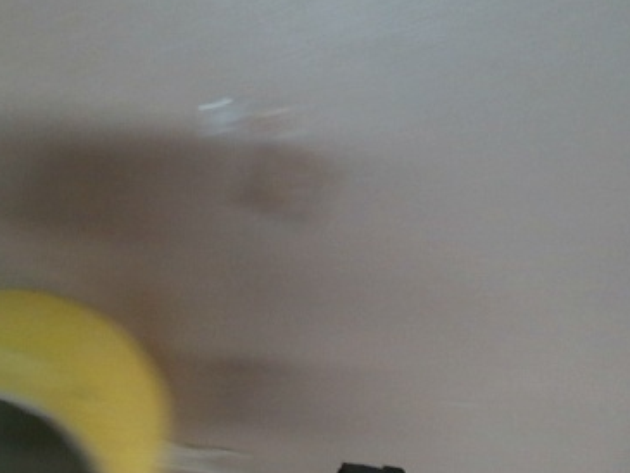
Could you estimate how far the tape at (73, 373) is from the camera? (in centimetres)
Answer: 18.0
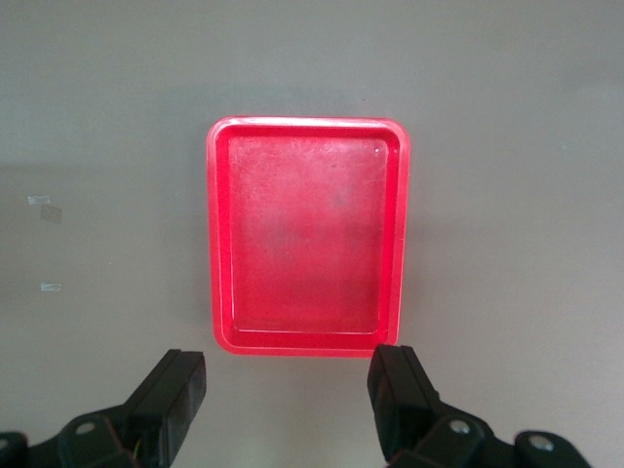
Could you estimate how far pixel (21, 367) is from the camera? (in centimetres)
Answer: 59.2
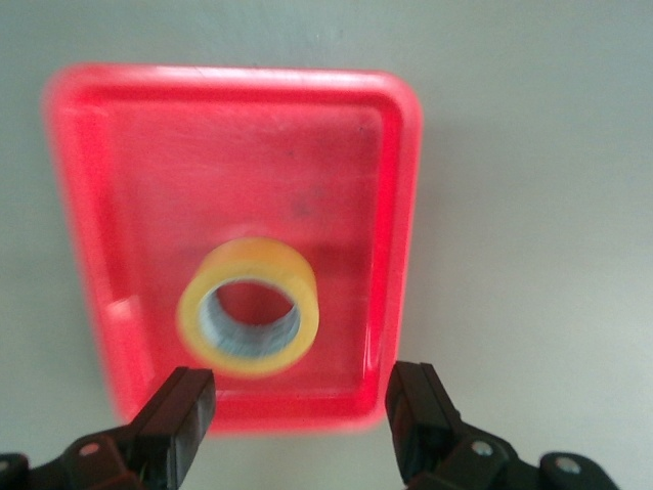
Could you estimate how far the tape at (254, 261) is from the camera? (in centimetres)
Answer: 30.8
